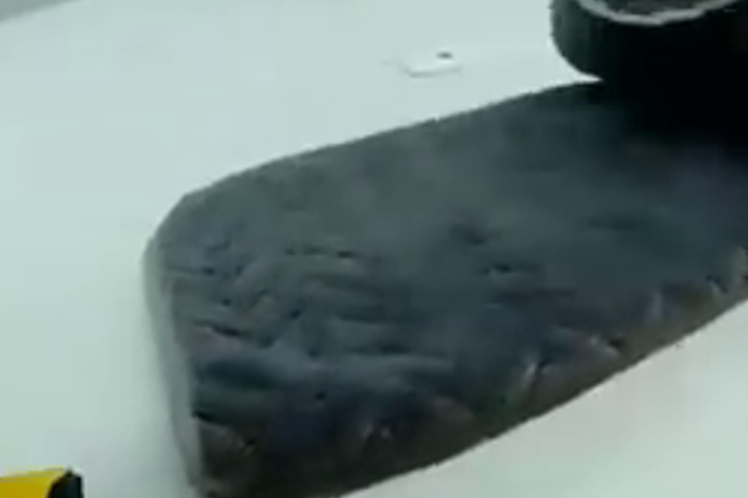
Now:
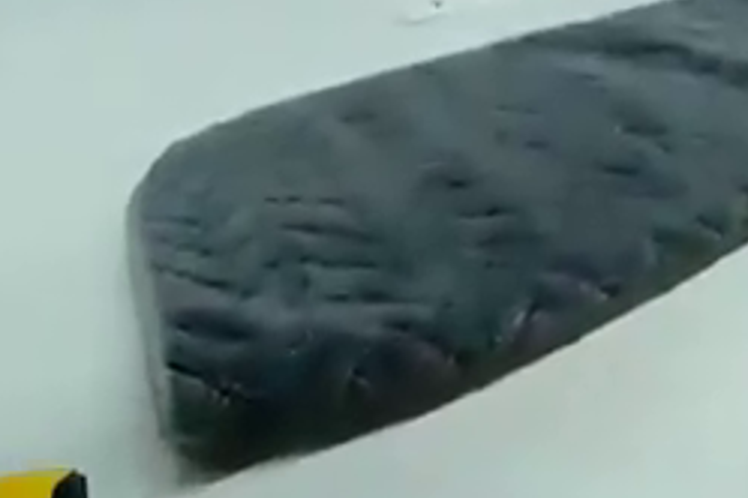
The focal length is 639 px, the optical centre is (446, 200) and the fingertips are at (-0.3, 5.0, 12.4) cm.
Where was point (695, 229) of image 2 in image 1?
[700, 284]
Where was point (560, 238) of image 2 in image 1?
[571, 293]
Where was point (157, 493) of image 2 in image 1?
out of view
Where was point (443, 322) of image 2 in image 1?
[457, 375]
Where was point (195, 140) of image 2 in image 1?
[213, 190]
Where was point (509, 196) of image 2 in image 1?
[522, 252]
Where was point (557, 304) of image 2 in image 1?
[566, 358]
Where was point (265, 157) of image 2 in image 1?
[285, 209]
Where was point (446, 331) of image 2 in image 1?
[460, 384]
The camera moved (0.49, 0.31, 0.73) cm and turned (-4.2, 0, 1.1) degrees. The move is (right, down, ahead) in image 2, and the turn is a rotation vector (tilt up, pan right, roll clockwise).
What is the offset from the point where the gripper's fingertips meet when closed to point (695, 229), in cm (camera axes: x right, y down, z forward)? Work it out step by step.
In image 1: (700, 284)
Lens distortion: too large to triangulate
Depth ≈ 19.3 cm
Right of the camera ≈ 8.0 cm
Down from the camera ≈ 0.9 cm
Offset = (right, down, depth) - fingertips = (8.0, 0.9, 19.3) - (-0.3, 5.0, 12.4) = (8.3, -4.1, 6.9) cm
Between the fingers? no
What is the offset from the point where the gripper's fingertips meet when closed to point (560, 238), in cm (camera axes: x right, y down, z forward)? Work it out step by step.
In image 1: (571, 293)
Lens distortion: too large to triangulate
Depth ≈ 19.2 cm
Right of the camera = (x - centre x) · depth / focal length = (560 - 446) · 19.2 / 639 = 3.4 cm
Down from the camera = (y - centre y) · depth / focal length = (238 - 200) · 19.2 / 639 = 1.1 cm
Offset = (right, down, depth) - fingertips = (3.4, 1.1, 19.2) - (-0.3, 5.0, 12.4) = (3.7, -3.9, 6.8) cm
Between the fingers? no
